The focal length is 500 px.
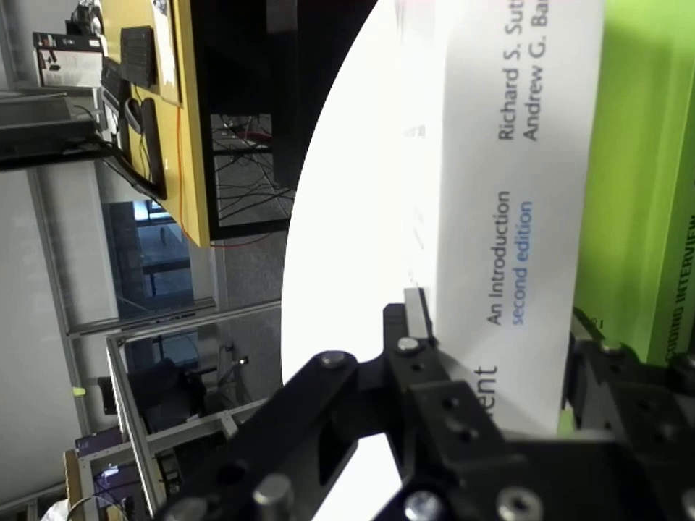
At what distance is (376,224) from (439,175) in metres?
0.355

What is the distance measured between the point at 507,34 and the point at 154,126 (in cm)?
137.5

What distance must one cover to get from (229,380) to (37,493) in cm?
168.6

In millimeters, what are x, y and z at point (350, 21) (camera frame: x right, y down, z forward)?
(10, -588, 1218)

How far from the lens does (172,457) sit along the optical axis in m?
2.575

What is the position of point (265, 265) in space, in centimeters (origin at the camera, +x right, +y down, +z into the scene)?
(-49.2, 3.3, 304.8)

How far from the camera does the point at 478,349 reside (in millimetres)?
127

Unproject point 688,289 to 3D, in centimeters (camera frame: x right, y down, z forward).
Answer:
(15.3, 1.3, 21.3)

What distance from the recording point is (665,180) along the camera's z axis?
0.620 ft

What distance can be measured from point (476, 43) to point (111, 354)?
2469 millimetres

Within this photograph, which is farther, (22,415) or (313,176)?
(22,415)

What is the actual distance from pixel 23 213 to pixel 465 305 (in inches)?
159.60

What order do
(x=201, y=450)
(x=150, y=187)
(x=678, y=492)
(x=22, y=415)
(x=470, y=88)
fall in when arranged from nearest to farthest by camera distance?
(x=678, y=492) → (x=470, y=88) → (x=150, y=187) → (x=201, y=450) → (x=22, y=415)

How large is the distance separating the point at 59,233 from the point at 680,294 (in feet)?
13.298

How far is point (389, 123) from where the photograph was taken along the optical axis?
0.426 m

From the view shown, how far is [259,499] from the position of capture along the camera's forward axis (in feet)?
0.266

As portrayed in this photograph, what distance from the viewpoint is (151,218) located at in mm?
3841

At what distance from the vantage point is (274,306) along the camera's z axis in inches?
105.51

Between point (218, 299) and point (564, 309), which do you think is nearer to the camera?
point (564, 309)

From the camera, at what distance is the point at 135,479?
2.436 metres

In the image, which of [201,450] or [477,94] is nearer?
[477,94]

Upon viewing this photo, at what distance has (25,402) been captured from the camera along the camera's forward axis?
3.734 metres

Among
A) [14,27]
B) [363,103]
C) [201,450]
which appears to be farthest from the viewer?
[14,27]
